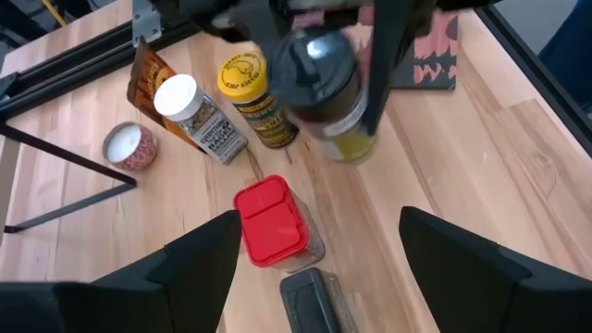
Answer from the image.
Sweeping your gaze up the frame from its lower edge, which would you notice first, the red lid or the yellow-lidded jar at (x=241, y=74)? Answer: the red lid
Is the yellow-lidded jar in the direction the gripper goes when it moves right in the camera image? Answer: no
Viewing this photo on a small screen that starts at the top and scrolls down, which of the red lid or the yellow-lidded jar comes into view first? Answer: the yellow-lidded jar
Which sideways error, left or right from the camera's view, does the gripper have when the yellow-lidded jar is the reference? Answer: right
